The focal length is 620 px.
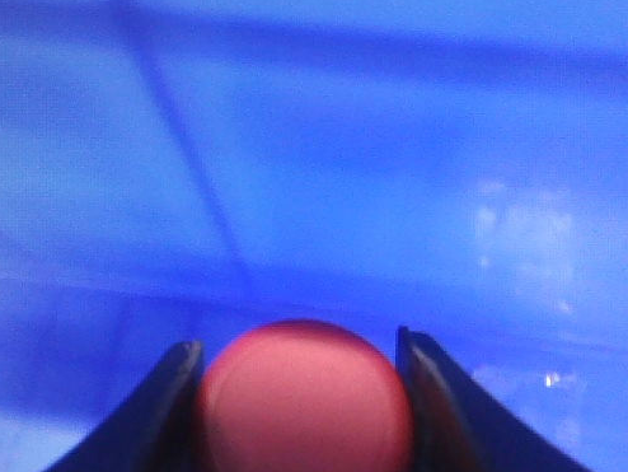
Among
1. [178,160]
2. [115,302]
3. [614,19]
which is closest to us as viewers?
[614,19]

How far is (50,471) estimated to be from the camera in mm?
75

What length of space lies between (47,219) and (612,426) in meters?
0.153

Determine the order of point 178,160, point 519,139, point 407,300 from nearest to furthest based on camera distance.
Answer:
1. point 519,139
2. point 178,160
3. point 407,300

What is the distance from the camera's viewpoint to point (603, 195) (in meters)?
0.105

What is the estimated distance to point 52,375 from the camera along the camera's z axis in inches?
6.93

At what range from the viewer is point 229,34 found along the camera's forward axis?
0.084 meters

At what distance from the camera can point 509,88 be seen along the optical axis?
0.085 meters

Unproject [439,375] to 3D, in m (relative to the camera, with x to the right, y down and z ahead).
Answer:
(0.019, 0.021, 0.096)

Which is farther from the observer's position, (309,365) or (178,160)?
(178,160)

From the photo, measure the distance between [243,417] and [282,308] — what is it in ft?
0.290

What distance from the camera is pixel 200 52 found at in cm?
8.8

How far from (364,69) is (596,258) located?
0.069m

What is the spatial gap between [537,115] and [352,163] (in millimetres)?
31

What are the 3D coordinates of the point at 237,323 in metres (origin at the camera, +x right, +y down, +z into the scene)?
(-0.022, 0.025, 0.177)

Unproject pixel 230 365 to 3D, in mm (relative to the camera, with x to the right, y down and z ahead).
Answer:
(-12, 19, 92)

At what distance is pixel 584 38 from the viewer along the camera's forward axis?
76mm

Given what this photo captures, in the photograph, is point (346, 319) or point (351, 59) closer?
point (351, 59)

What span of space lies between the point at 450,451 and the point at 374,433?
0.035 ft

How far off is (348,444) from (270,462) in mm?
11

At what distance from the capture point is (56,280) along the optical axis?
185mm

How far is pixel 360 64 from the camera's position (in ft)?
0.280
